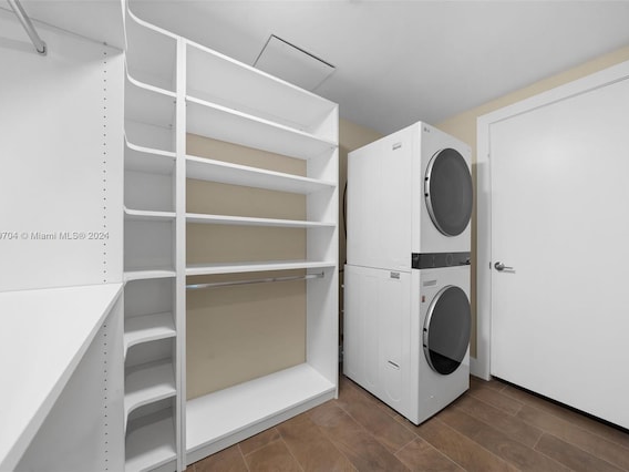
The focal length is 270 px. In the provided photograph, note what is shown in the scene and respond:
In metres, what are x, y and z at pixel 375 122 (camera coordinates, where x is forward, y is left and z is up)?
(2.68, -0.63, 1.15)

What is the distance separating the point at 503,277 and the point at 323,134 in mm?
1881

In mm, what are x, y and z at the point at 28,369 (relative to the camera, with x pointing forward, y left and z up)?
(368, 385, -180)

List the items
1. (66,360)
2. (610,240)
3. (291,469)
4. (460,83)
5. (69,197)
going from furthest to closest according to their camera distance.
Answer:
(460,83)
(610,240)
(291,469)
(69,197)
(66,360)

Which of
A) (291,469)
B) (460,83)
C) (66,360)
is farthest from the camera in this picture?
(460,83)

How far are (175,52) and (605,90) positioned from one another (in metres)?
2.65

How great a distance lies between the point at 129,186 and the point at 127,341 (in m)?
0.89

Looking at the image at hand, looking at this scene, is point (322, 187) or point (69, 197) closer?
point (69, 197)

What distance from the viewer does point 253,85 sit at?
1.70 metres

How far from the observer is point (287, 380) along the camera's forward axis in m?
2.04

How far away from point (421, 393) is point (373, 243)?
102 centimetres

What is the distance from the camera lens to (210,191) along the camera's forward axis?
1.88 metres

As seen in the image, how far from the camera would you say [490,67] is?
1847 mm

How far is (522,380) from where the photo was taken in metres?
2.05

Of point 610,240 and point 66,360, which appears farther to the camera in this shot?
point 610,240

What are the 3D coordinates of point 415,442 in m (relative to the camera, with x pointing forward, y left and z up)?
(1.53, -0.60, -1.21)

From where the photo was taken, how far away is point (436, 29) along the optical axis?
153 cm

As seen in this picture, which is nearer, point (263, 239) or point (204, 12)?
point (204, 12)

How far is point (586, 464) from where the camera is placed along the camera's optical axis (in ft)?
4.50

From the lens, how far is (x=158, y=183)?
1.67 m

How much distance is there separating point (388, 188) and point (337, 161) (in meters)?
0.44

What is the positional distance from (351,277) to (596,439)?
176cm

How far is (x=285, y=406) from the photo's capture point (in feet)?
5.68
